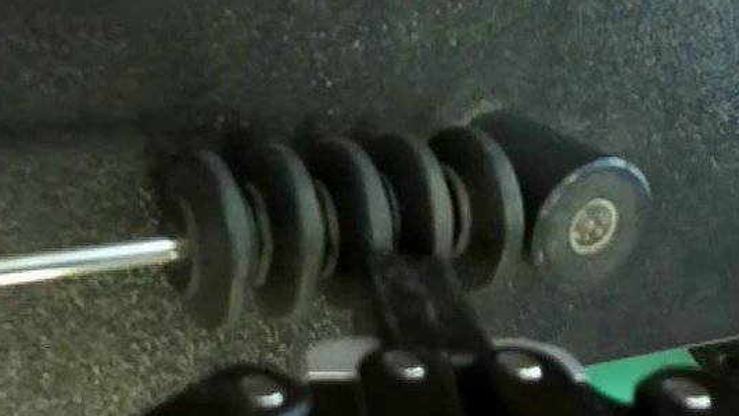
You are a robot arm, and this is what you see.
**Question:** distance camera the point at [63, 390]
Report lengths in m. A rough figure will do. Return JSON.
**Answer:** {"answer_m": 0.19}

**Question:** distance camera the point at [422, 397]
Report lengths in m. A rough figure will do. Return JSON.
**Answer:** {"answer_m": 0.12}

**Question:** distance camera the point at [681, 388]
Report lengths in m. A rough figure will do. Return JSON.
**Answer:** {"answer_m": 0.13}

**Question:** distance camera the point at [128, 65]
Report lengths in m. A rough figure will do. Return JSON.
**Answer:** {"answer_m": 0.17}

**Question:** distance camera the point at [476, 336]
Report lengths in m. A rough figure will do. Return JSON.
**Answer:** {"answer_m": 0.14}

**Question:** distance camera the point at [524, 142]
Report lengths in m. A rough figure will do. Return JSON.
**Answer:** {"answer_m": 0.20}

